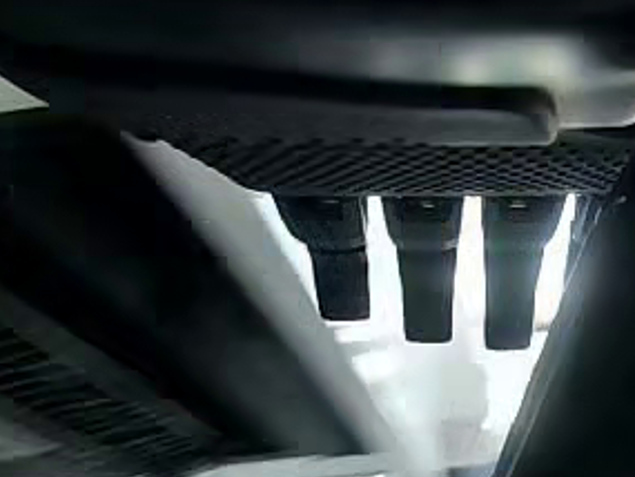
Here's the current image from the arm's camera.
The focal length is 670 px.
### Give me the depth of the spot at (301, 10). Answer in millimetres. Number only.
53

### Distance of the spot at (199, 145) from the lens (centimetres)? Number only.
8.5

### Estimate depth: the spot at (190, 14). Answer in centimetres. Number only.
5.6

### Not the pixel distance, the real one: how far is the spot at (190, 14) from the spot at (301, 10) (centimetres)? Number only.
0.8

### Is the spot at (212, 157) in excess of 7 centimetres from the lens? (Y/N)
Y

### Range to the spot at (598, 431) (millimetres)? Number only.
56

